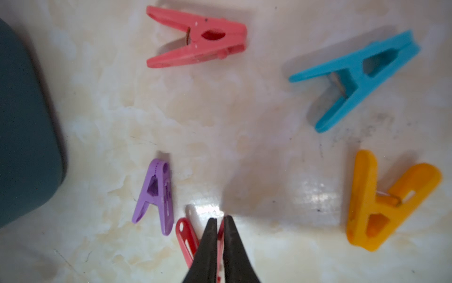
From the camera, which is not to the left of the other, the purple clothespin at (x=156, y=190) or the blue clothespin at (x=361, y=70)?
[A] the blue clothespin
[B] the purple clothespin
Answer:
[A] the blue clothespin
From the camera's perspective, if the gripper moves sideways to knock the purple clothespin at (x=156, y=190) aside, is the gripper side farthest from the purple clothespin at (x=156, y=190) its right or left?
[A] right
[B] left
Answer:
[A] right
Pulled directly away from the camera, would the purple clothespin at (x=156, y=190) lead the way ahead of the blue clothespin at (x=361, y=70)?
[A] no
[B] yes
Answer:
[B] yes
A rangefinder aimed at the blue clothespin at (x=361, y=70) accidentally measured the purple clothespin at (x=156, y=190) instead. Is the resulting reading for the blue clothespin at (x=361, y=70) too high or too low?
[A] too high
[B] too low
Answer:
[A] too high
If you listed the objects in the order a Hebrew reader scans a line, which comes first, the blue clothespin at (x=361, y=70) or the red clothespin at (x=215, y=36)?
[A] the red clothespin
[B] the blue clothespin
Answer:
[B] the blue clothespin
